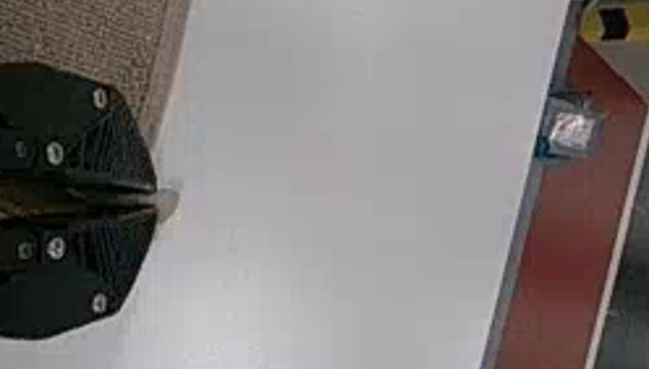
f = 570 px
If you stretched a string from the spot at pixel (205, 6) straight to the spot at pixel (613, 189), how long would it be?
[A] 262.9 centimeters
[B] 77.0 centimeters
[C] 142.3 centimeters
A
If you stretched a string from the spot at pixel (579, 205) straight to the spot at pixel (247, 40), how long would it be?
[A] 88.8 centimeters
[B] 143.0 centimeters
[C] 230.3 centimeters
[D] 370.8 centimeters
C
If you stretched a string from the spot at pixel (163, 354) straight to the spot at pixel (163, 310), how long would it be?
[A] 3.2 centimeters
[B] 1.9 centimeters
B
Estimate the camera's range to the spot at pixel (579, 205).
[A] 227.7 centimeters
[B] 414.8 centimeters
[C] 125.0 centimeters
A
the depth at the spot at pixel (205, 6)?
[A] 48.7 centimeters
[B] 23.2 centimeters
B
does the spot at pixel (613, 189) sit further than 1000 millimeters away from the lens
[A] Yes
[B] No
A
